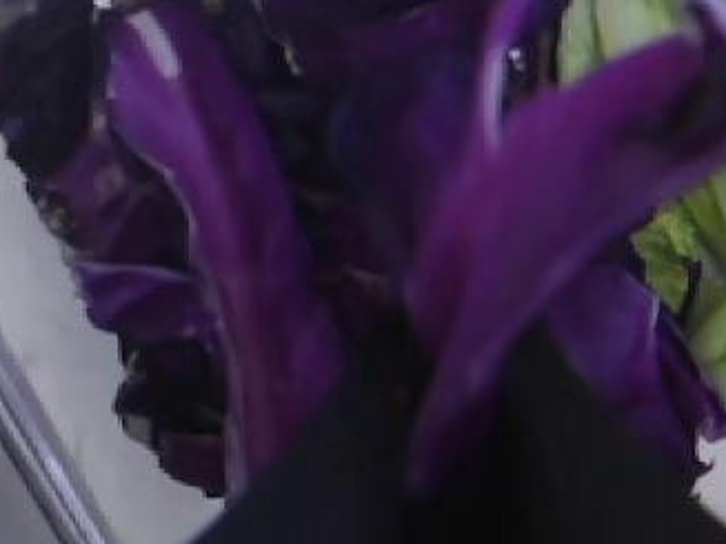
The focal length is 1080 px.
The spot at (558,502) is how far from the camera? The camera is 8 centimetres from the spot at (558,502).
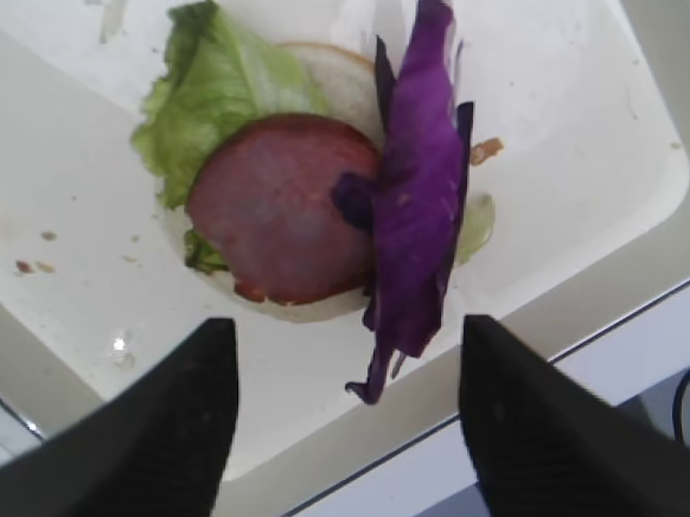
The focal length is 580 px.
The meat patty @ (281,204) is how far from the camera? The camera is 16 centimetres from the meat patty @ (281,204).
